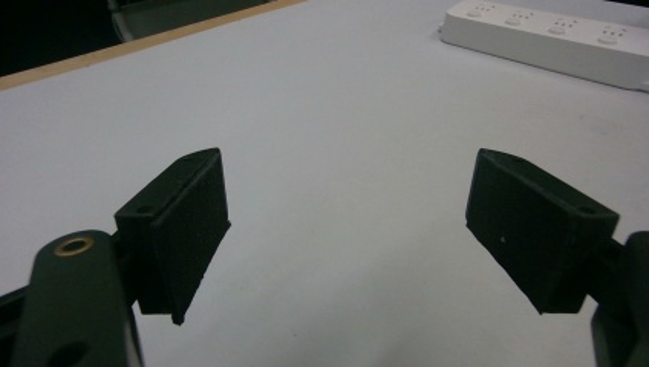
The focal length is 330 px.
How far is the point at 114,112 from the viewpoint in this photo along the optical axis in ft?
1.06

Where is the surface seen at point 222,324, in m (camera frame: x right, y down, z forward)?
(-0.052, 0.072, 0.168)

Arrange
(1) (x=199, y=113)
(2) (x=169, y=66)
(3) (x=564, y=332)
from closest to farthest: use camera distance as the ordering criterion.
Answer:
(3) (x=564, y=332), (1) (x=199, y=113), (2) (x=169, y=66)

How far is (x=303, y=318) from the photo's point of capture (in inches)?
6.60

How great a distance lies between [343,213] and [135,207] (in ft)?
0.51

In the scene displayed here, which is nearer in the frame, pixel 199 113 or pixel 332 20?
pixel 199 113

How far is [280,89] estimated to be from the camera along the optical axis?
0.34m

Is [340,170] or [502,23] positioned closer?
[340,170]

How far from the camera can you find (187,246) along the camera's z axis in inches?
3.24

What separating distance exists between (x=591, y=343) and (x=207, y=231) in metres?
0.18

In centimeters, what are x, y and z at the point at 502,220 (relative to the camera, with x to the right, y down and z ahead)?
(5.0, 1.1, 9.4)

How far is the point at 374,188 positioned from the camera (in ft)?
0.76

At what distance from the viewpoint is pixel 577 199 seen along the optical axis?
0.251 ft

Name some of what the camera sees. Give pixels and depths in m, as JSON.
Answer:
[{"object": "power strip", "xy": [551, 38], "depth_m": 0.323}]

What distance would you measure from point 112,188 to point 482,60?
379 mm

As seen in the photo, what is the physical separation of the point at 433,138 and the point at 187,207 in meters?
0.23

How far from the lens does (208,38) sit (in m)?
0.45

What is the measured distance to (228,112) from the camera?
12.33 inches
